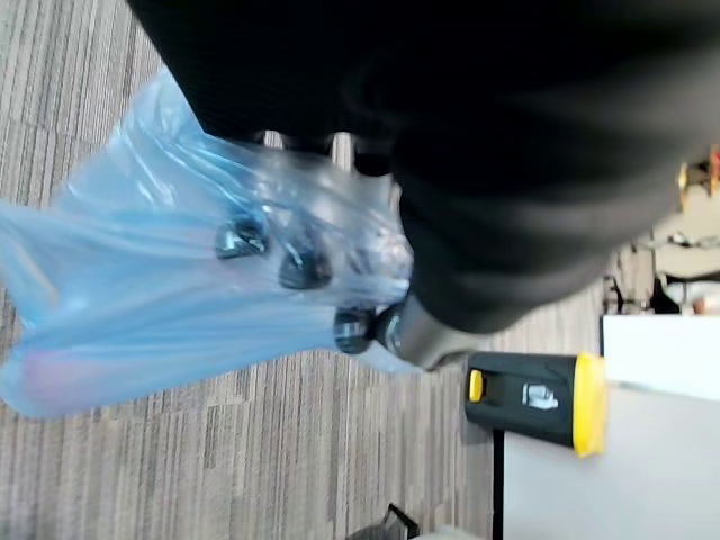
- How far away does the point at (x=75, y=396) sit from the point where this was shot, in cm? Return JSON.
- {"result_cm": 20.2}
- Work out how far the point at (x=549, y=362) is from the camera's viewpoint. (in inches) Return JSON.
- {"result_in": 50.4}
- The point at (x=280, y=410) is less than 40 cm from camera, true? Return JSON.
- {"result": false}
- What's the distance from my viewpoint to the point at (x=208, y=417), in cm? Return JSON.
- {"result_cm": 65.4}
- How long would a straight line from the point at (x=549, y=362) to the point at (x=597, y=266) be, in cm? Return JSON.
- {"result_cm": 139.3}
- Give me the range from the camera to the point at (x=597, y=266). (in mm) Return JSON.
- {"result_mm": 63}
